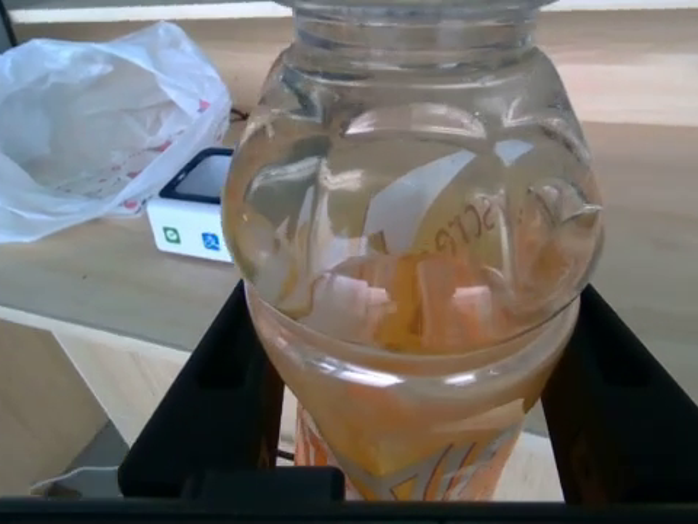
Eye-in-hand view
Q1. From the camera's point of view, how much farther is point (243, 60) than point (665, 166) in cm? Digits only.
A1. 24.3

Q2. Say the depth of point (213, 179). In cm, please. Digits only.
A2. 45.8

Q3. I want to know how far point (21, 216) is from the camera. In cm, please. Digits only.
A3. 54.9

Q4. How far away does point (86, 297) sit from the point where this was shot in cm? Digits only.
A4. 45.8

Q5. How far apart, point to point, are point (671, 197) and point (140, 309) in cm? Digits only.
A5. 54.2

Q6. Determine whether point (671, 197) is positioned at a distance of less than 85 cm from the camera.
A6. Yes

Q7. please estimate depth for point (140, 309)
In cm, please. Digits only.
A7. 43.6

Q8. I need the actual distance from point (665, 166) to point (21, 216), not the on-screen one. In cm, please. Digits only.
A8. 73.5

